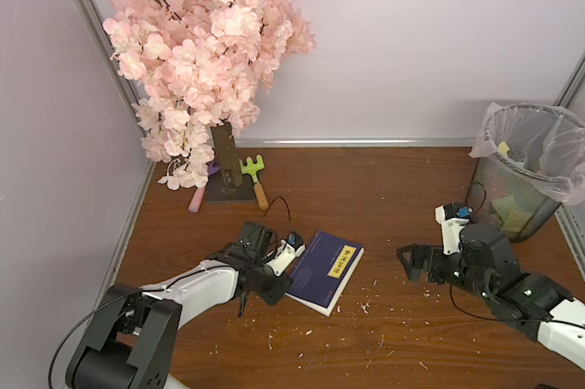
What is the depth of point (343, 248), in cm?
98.6
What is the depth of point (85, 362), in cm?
45.6
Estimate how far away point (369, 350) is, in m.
0.852
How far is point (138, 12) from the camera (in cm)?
77.3
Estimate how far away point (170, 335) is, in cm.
47.4
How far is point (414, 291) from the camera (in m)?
0.937
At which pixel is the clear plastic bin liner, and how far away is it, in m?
(558, 153), 0.936 m
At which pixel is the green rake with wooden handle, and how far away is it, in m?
(251, 167), 1.164 m
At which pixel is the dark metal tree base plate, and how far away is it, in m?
(221, 186), 1.131 m
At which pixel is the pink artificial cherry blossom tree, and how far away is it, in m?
(211, 20), 0.627 m
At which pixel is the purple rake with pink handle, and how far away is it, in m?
(195, 203), 1.081 m
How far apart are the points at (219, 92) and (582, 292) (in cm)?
91.9
